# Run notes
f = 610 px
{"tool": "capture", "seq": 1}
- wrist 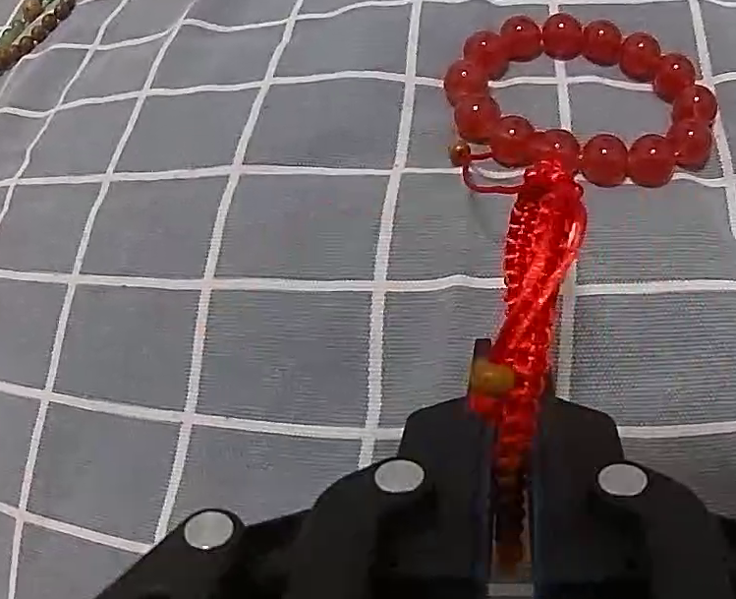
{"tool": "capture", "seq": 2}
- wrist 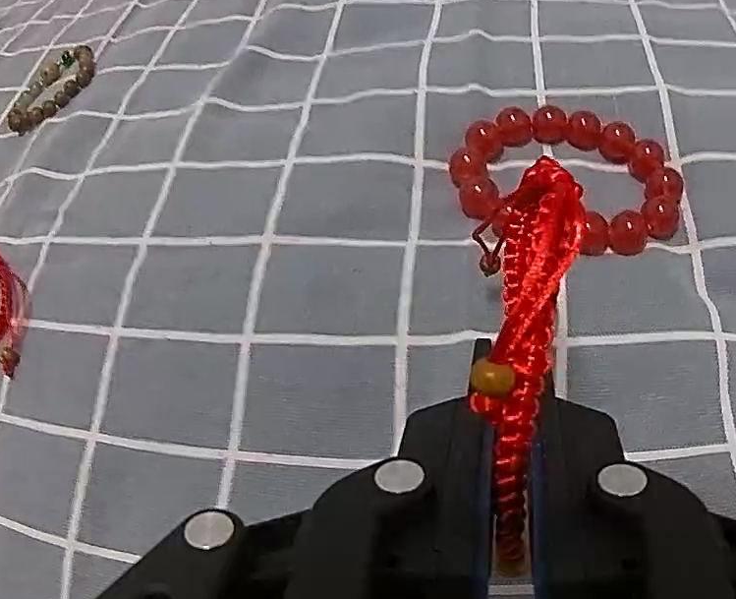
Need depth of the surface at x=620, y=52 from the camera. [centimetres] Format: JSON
{"result_cm": 23.0}
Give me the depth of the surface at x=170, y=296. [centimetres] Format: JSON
{"result_cm": 20.5}
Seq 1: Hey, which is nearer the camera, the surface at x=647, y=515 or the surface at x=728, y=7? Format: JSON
{"result": "surface at x=647, y=515"}
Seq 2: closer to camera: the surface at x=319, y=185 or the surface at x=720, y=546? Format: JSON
{"result": "surface at x=720, y=546"}
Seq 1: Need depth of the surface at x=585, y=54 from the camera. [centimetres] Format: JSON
{"result_cm": 17.4}
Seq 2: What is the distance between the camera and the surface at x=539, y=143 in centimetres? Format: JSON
{"result_cm": 21.6}
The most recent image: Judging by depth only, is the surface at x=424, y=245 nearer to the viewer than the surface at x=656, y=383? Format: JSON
{"result": false}
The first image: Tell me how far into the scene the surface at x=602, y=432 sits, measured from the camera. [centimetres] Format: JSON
{"result_cm": 9.1}
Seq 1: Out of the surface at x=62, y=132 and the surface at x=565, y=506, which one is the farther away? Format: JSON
{"result": "surface at x=62, y=132"}
